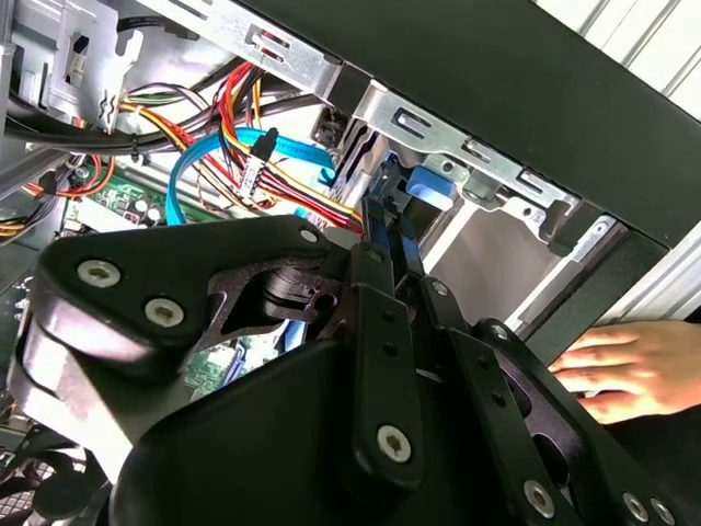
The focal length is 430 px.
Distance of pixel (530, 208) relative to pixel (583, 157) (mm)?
approximately 29 millimetres
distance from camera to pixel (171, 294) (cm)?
approximately 7.4 centimetres
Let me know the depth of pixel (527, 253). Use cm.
approximately 21.0 centimetres
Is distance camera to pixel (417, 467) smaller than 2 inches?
no
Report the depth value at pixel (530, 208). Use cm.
approximately 15.9 centimetres
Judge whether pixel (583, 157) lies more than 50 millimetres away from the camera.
yes
